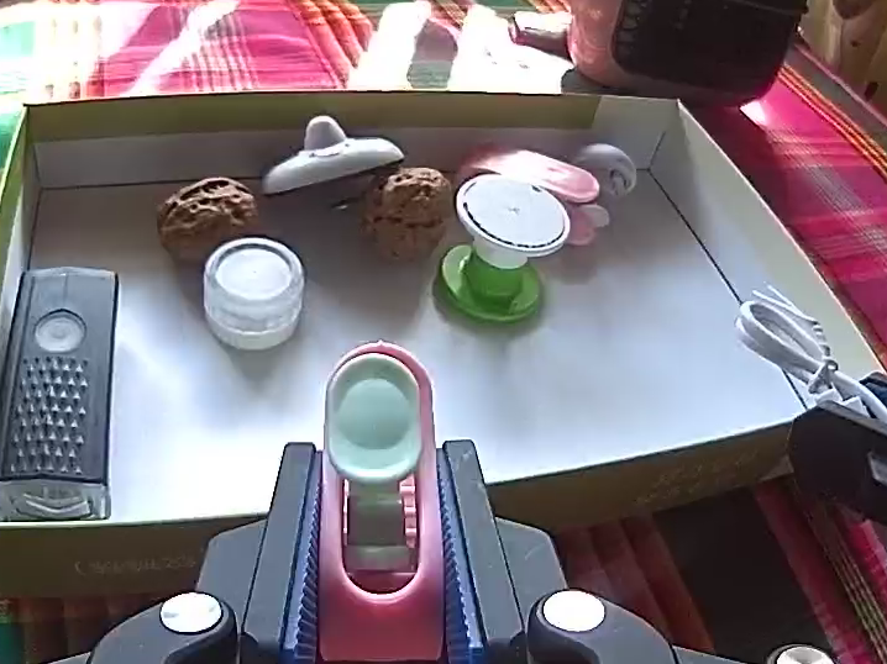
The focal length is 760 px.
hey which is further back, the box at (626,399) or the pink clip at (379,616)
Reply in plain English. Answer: It would be the box.
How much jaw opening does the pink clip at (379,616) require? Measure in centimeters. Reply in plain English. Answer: I'd estimate 1.7 cm.
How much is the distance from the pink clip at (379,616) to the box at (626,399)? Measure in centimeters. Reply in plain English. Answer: Close to 13.8 cm.
